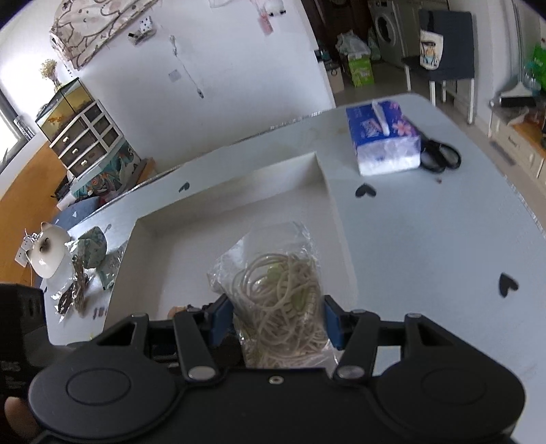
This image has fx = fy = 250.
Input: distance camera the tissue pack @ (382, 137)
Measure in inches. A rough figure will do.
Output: Maybe 11 in.
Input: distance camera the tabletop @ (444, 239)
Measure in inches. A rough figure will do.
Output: Maybe 9 in.
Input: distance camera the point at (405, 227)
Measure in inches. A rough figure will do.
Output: Maybe 10 in.
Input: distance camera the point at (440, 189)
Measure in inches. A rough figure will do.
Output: Maybe 11 in.
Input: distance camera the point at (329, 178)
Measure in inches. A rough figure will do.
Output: Maybe 14 in.
